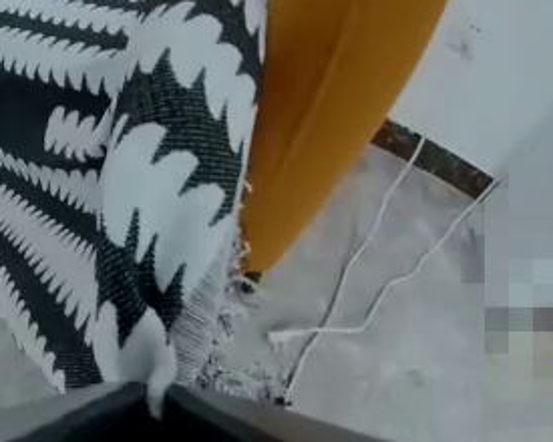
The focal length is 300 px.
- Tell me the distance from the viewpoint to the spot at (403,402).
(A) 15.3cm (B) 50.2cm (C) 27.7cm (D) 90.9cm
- (B) 50.2cm
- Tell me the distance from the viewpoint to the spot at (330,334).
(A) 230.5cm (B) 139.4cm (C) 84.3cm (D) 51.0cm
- (D) 51.0cm
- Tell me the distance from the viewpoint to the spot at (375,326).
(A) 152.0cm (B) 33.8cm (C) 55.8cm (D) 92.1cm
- (C) 55.8cm
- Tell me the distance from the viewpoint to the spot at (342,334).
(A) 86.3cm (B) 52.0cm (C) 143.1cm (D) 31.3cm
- (B) 52.0cm
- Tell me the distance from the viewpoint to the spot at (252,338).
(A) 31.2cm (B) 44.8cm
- (B) 44.8cm
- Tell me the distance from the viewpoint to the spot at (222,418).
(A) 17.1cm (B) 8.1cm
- (B) 8.1cm
